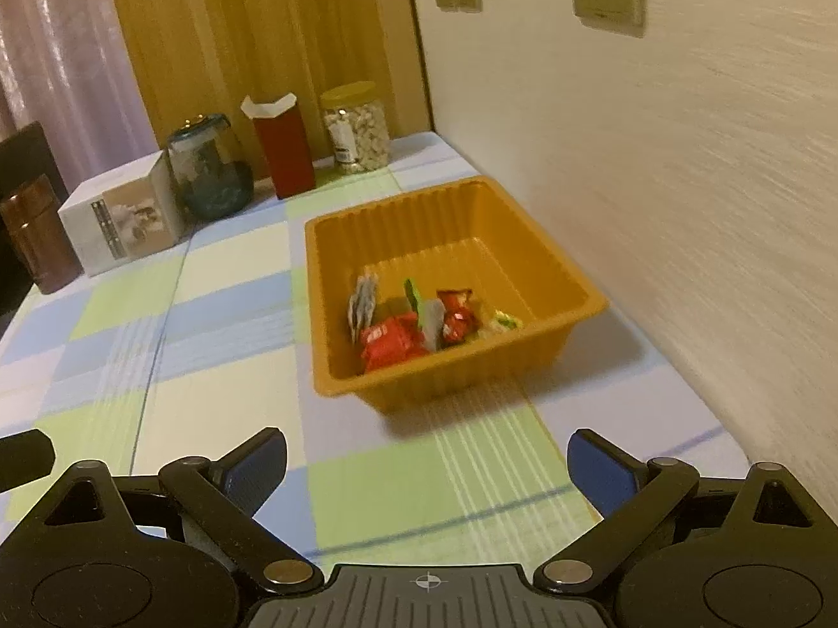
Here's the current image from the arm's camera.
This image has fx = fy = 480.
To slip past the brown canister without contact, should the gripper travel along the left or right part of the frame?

right

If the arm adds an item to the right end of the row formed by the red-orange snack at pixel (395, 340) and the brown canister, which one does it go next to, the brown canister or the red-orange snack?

the red-orange snack

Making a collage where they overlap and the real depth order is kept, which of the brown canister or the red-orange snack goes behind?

the brown canister

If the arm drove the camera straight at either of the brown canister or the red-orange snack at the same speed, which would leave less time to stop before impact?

the red-orange snack

